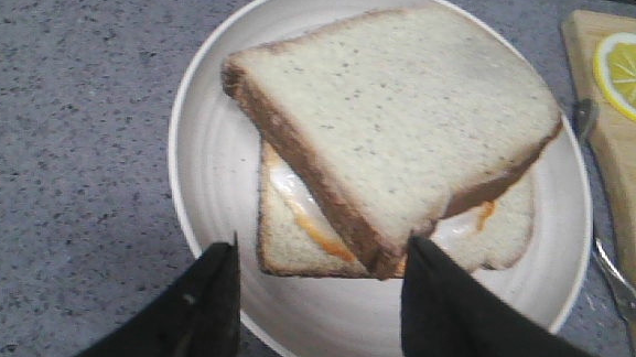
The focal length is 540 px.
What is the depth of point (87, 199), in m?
0.23
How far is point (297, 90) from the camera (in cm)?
22.8
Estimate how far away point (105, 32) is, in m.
0.27
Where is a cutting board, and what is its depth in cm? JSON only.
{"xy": [633, 151], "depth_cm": 29.8}
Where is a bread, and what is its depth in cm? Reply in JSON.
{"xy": [402, 112], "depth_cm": 23.3}
